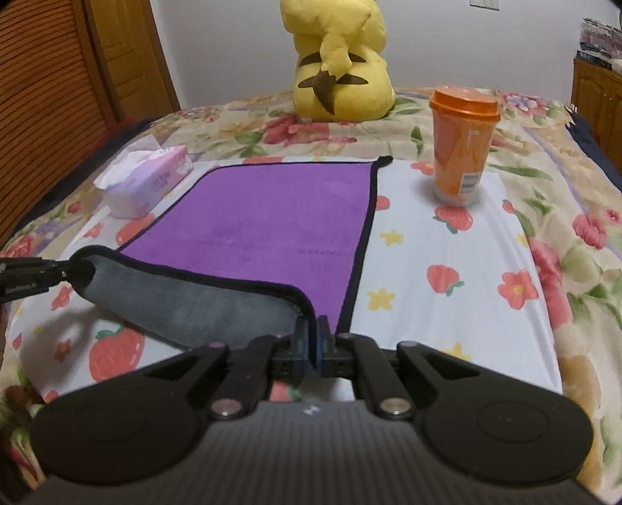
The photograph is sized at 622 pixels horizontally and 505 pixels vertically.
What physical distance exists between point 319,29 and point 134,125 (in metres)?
0.743

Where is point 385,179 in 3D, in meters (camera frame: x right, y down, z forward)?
(0.097, -0.103, 0.371)

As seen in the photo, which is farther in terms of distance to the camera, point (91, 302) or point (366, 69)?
point (366, 69)

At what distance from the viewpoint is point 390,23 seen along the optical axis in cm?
108.2

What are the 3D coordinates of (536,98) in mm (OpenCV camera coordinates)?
(696, -491, 590)

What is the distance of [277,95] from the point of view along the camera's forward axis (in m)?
0.856

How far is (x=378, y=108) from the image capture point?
572mm

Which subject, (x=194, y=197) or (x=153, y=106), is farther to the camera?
(x=153, y=106)

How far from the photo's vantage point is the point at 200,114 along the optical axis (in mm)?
840

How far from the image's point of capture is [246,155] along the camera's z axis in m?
0.551

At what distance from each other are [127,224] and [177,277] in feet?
0.934

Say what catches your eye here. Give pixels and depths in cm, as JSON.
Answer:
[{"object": "yellow plush toy", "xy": [342, 62], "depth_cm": 48.1}, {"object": "orange lidded cup", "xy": [463, 144], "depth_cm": 25.4}]

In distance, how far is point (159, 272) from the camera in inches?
7.93

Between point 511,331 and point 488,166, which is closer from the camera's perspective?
point 511,331

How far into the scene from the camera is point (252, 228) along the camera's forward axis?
12.82 inches

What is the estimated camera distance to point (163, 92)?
1494 mm

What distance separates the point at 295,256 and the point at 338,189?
12.3 cm

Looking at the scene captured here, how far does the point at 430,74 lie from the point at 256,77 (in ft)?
3.311
